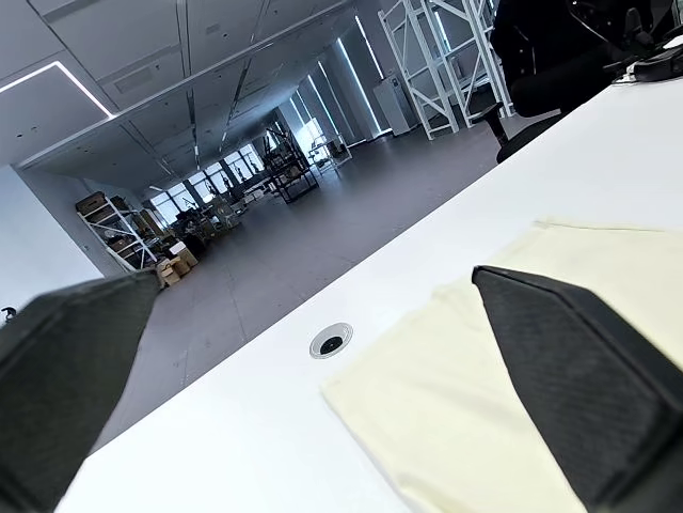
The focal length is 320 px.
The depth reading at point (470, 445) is 8.7 in.
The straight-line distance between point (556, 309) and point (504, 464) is 7.4 in.
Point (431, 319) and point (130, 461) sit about 16.5 in from each other.
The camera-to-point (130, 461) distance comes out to 16.2 in.
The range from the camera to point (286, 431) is 12.8 in.
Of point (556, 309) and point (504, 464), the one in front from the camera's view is point (556, 309).
